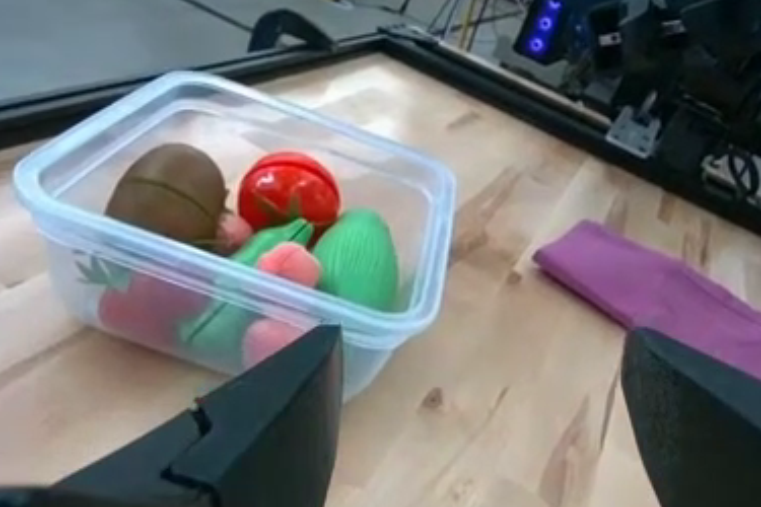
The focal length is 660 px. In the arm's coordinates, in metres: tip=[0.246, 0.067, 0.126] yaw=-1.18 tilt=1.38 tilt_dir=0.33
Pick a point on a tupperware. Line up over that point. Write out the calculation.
Tupperware: at (240, 234)
Spot straight below the gripper: below the picture
Gap right in the picture ≈ -0.067 m
Gap up in the picture ≈ 0.202 m
Picture right, in the arm's axes = (cos(yaw), sin(yaw)) = (cos(-1.18), sin(-1.18)) = (0.381, -0.925)
Picture up, in the arm's axes = (-sin(yaw), cos(yaw)) = (0.925, 0.381)
Move = gap right × picture right + gap up × picture up = -0.067 × (0.381, -0.925) + 0.202 × (0.925, 0.381) = (0.161, 0.139) m
Goal = tip + move = (0.246, 0.067) + (0.161, 0.139) = (0.407, 0.206) m
Distance to move = √(0.161² + 0.139²) = 0.213 m
Lined up to begin with (within 0.02 m)? 0.213 ≥ 0.02, so no
